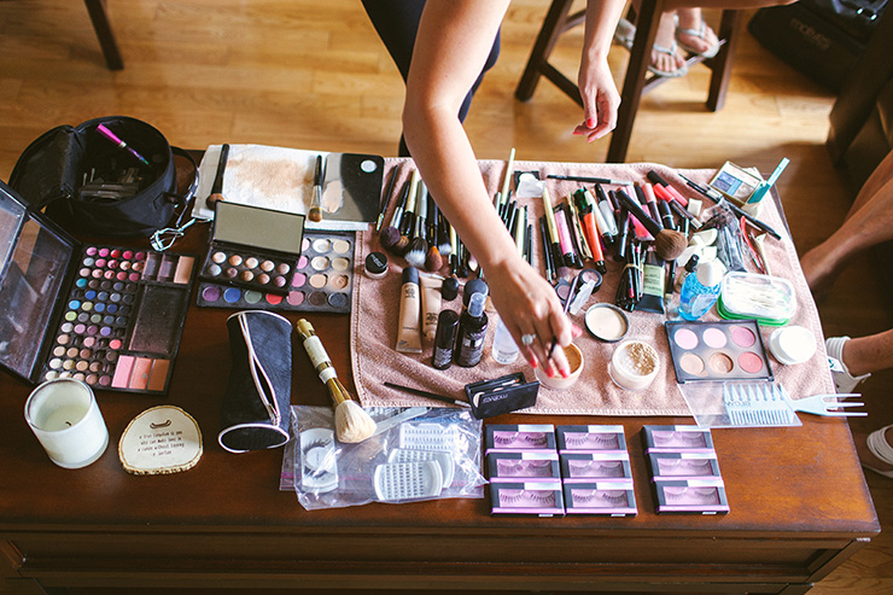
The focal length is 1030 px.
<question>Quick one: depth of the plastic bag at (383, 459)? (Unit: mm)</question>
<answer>1430 millimetres</answer>
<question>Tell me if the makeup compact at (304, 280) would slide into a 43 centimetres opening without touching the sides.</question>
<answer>Yes</answer>
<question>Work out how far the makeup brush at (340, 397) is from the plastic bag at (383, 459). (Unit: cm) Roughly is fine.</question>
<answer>10 centimetres</answer>
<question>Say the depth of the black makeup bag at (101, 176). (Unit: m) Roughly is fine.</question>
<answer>1.59 metres</answer>
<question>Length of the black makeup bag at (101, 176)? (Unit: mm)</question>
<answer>273 millimetres</answer>
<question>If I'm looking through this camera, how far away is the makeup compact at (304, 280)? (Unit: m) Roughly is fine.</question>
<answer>1.57 metres</answer>
